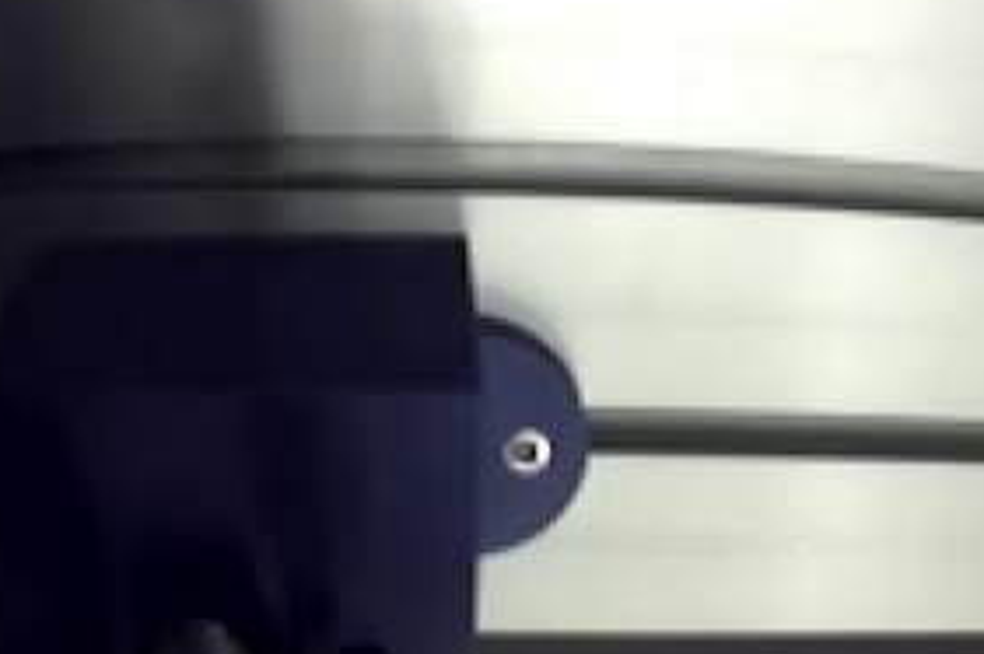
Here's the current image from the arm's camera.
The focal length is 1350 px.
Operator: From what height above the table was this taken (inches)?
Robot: It's 8.9 inches up.
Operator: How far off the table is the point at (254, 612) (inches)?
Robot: Its height is 2.9 inches.
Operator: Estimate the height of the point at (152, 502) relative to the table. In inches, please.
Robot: Its height is 2.8 inches.
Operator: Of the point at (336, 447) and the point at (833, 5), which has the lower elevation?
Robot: The point at (833, 5) is lower.
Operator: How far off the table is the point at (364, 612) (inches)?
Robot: It's 2.9 inches up.
